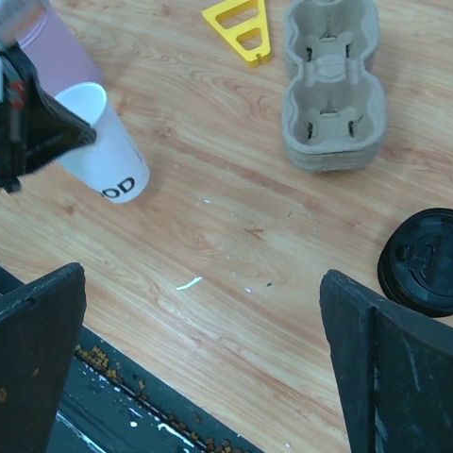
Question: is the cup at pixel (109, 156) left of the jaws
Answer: Yes

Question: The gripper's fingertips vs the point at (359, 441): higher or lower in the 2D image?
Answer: Higher

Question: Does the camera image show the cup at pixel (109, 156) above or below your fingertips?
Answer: Above

